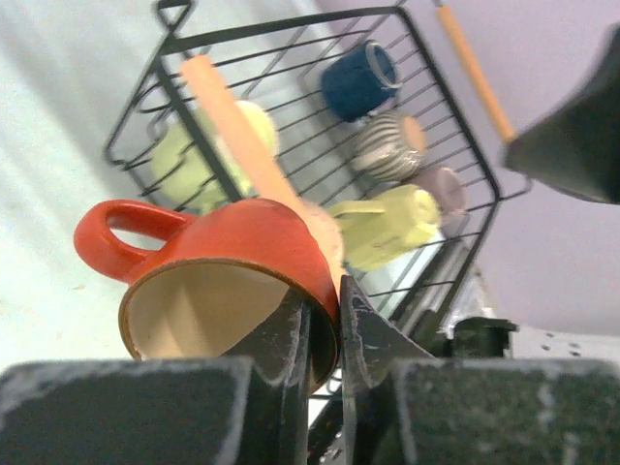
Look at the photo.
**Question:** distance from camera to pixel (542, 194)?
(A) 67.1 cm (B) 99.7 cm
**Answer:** (A) 67.1 cm

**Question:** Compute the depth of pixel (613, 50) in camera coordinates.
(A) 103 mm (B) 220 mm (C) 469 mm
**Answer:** (B) 220 mm

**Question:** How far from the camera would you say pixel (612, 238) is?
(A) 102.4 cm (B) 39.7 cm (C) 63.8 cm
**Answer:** (C) 63.8 cm

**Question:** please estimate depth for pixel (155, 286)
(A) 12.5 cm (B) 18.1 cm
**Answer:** (A) 12.5 cm

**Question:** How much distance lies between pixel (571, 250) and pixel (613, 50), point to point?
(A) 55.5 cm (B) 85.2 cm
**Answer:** (A) 55.5 cm

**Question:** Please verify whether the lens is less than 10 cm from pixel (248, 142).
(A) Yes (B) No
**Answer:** (B) No

